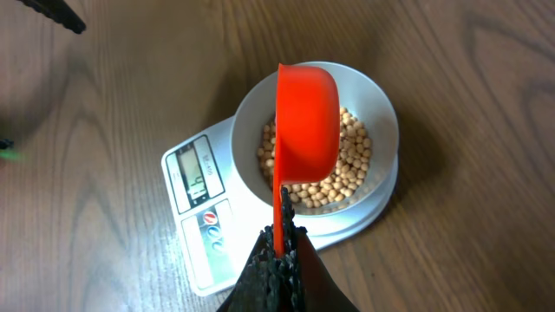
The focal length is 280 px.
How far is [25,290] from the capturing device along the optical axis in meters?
0.310

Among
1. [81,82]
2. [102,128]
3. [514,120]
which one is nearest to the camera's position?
[514,120]

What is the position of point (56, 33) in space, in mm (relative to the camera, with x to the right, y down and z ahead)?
(-344, -192, 440)

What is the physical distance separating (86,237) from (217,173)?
0.176 meters

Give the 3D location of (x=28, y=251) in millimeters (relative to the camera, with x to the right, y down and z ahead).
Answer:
(-287, 113, 325)

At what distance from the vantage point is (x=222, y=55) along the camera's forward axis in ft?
1.149

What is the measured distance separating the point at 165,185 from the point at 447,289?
0.929ft

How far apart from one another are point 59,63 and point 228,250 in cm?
39.3

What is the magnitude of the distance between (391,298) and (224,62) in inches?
11.96

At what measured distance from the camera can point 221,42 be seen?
1.171 feet

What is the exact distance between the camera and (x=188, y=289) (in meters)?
0.269

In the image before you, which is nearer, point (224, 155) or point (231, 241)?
point (231, 241)

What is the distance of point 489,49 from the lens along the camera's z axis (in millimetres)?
278

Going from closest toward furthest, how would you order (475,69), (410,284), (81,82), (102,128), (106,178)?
(410,284)
(475,69)
(106,178)
(102,128)
(81,82)

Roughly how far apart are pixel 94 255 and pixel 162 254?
84 mm

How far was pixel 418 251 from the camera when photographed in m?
0.236

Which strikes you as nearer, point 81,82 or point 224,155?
point 224,155

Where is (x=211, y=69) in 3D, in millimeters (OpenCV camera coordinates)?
(-79, -105, 347)

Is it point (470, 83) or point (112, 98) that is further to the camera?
point (112, 98)

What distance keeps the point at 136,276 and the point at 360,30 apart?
0.358 meters

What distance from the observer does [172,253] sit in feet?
0.933

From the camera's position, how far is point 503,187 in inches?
9.34

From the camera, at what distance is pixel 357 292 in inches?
9.33
